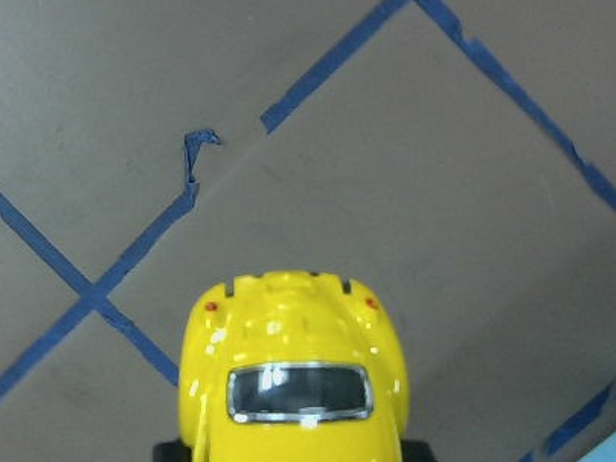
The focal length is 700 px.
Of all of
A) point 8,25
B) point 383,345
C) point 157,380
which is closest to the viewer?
point 383,345

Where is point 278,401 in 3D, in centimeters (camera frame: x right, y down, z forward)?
(-0.6, 3.3, 13.5)

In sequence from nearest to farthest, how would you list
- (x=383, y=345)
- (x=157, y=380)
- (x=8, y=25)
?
(x=383, y=345), (x=8, y=25), (x=157, y=380)

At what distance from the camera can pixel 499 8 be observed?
1.204 feet

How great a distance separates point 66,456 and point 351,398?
323 millimetres

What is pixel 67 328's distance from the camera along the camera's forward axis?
0.39m

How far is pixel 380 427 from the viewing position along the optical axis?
13.7cm

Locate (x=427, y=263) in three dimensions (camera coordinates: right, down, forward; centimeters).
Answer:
(6.4, 1.7, 38.9)

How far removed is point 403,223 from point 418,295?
1.60 inches

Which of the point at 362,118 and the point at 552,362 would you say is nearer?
the point at 362,118

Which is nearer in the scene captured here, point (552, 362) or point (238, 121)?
point (238, 121)

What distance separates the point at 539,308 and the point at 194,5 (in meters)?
0.24

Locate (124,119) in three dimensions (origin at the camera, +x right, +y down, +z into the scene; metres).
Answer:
(-0.099, -0.060, 0.373)

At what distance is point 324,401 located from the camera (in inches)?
5.34

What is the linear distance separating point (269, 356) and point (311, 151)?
0.808 feet

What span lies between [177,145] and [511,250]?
0.616 ft

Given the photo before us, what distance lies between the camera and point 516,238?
38.7cm

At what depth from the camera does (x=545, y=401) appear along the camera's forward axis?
403 millimetres

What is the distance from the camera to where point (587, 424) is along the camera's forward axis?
40.5 centimetres

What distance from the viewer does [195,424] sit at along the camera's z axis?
0.488 ft

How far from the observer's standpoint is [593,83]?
14.74 inches

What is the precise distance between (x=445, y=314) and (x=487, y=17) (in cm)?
15.8

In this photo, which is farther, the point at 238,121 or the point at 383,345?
the point at 238,121
